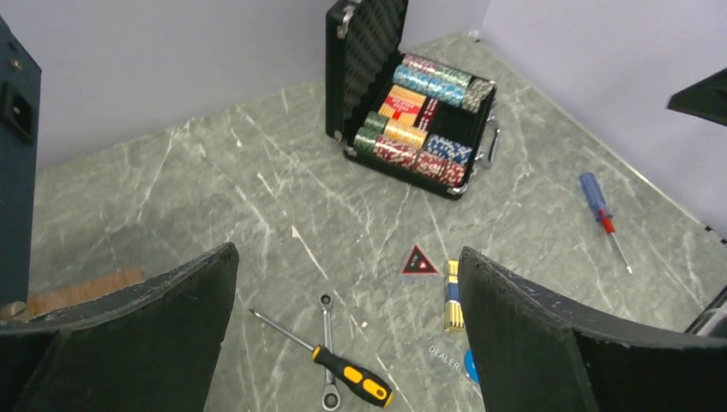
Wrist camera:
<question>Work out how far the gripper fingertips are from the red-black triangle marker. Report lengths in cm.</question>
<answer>approx. 39.3 centimeters</answer>
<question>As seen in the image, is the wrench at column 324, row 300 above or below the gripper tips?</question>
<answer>below</answer>
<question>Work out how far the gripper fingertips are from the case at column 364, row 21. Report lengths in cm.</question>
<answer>approx. 43.5 centimeters</answer>
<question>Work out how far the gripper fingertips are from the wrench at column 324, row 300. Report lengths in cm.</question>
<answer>approx. 35.6 centimeters</answer>
